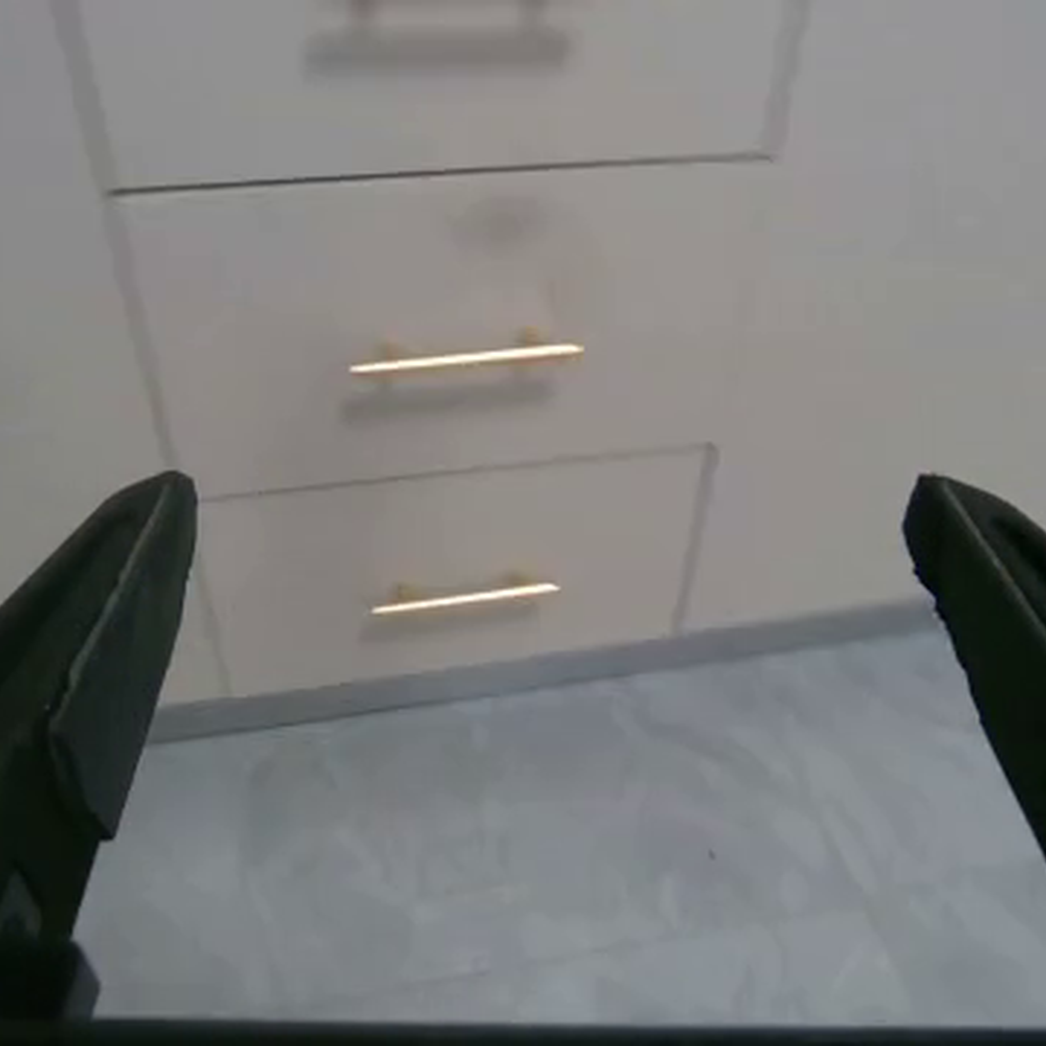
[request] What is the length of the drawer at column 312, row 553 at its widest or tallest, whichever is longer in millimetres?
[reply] 420 millimeters
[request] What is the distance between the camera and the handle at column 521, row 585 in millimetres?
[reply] 861 millimeters
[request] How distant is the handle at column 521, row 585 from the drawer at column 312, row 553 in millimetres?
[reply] 196 millimeters
